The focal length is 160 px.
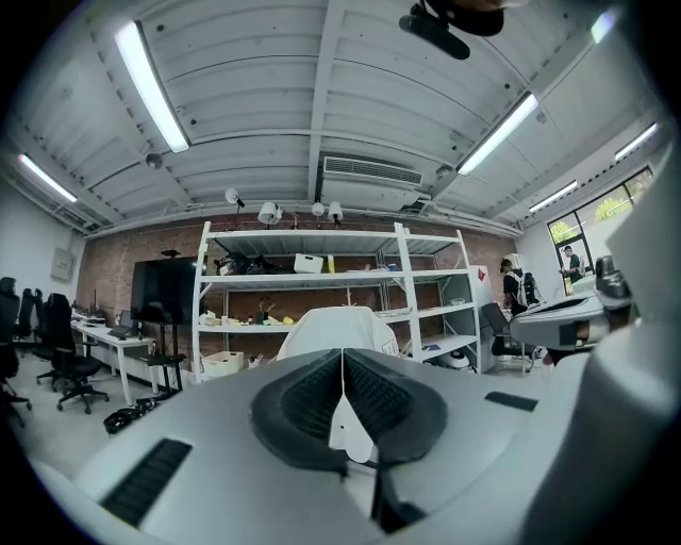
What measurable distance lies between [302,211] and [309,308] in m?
1.336

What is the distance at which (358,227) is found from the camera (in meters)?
2.294

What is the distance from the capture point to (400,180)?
1.728 metres

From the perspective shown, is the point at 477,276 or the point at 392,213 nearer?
the point at 477,276

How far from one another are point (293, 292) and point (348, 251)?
33.88 inches

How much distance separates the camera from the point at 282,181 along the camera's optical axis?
6.513 ft

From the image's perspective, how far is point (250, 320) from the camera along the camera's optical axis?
4.528 feet

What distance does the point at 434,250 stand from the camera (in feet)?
7.097

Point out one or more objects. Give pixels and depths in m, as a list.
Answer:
- white coat (338, 326): 0.619 m

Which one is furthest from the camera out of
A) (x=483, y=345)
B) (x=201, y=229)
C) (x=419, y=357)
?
(x=201, y=229)

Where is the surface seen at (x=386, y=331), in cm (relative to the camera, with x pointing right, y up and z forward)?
(21.3, -27.3, 69.2)

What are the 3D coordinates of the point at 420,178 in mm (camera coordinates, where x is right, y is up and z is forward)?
(1020, 1187, 1739)

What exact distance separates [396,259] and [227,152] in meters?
2.576

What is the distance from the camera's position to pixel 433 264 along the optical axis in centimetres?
234.6

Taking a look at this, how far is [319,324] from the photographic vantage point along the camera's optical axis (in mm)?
620

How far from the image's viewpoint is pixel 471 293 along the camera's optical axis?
64.60 inches

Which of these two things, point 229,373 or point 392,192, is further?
point 392,192

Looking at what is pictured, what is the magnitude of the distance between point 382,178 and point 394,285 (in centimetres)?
139.8
